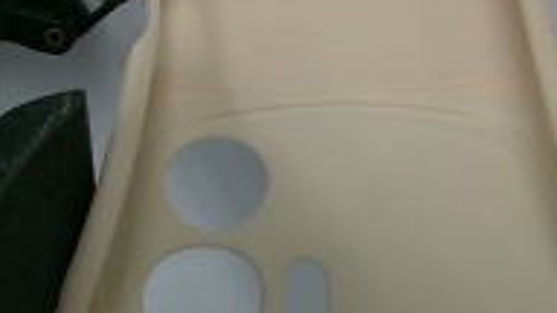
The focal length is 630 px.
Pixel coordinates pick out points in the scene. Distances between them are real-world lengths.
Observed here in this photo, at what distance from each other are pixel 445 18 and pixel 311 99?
0.099 ft

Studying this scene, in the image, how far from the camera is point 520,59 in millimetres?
102

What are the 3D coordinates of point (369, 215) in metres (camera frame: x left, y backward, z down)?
(-0.013, -0.093, 0.008)

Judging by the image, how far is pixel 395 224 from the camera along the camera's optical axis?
0.09m

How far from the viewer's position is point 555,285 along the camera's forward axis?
3.37 inches

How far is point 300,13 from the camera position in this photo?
12.0 centimetres

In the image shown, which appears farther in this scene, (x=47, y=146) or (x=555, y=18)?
(x=555, y=18)

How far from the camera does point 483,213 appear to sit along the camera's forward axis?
92 mm

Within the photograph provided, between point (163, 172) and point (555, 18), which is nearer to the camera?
point (163, 172)

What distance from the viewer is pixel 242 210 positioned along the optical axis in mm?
218

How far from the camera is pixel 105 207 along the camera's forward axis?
0.298ft

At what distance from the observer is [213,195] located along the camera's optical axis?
0.727 ft

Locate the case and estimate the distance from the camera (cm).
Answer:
(355, 27), 11.5 cm

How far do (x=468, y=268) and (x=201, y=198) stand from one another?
0.14 m

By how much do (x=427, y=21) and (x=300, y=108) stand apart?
0.03 m

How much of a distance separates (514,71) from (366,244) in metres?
0.04

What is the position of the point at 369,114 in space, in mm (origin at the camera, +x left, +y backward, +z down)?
(-15, -101, -7)

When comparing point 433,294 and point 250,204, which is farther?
point 250,204
